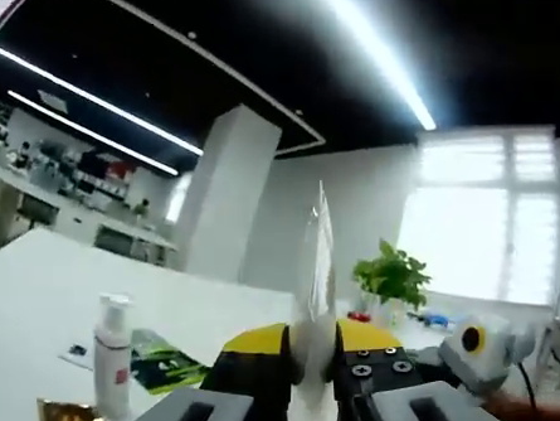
Distance between the white pillar seen at <225, 198> and the long bright light strip seen at <344, 9> please
Use millimetres. A rough figure will do.
=> 2284 millimetres.
From where this photo was taken, how far away is the surface at <243, 144>? Use millimetres. A rough figure will do.
=> 3142 millimetres.
I want to know how far the white pillar seen at <225, 198> is from the camera. Use millimetres. A rough figure will do.
=> 3014 millimetres.
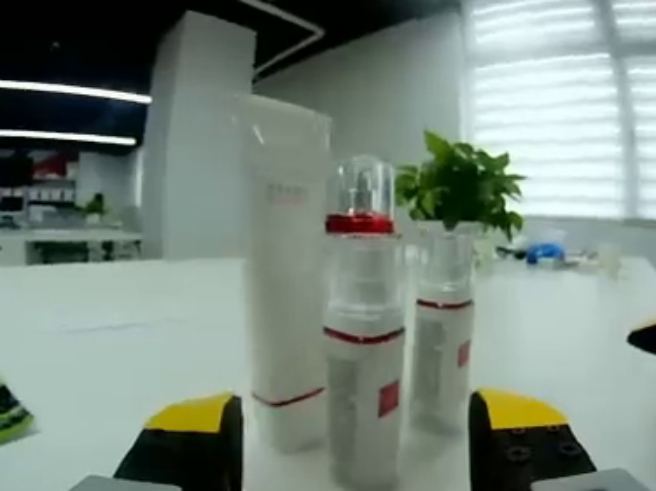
Distance between the tall white tube seen at <286, 268> and the surface at <154, 243> please
Use millimetres. A rough figure will do.
=> 2747 millimetres.
From where this photo was taken, how far away is the surface at <415, 21>? Use millimetres. A rough figure will do.
=> 2508 millimetres.
I want to know how far the surface at <154, 243> is from the camera. Use millimetres. A rough figure will do.
=> 2600 millimetres.
